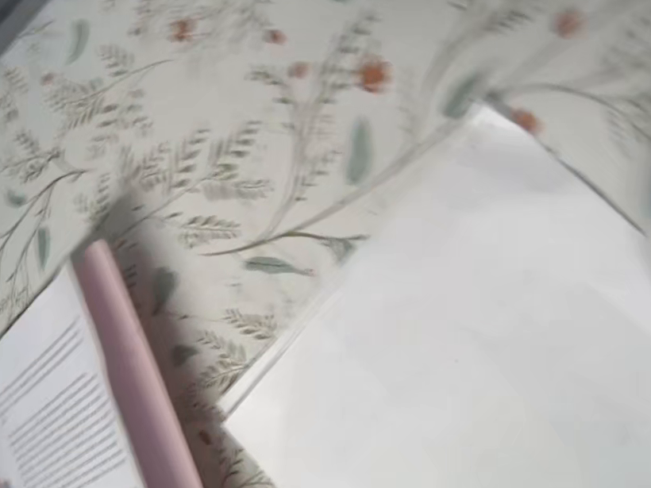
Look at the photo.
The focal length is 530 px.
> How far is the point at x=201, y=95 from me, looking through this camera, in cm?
It's 31.2 cm away.
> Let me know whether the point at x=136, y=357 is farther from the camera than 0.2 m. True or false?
true
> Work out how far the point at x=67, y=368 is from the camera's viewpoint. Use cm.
It's roughly 33.7 cm from the lens.
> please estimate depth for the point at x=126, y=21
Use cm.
The depth is 34.1 cm.
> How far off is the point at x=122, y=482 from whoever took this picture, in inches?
The depth is 12.8 in.
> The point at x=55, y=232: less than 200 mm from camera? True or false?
false
